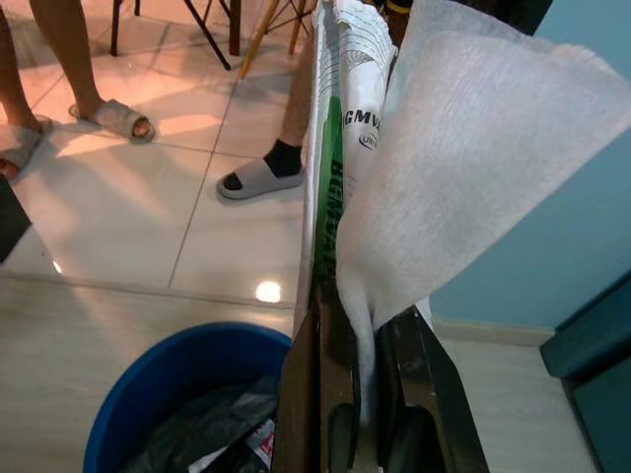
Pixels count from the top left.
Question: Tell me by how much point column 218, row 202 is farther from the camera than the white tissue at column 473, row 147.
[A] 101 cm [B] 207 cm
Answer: [A] 101 cm

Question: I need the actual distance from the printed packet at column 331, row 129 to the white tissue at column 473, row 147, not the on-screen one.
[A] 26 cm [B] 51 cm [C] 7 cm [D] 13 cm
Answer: [C] 7 cm

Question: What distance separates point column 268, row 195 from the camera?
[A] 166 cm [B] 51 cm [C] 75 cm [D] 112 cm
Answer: [D] 112 cm

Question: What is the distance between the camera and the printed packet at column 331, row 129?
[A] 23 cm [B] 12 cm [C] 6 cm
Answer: [B] 12 cm

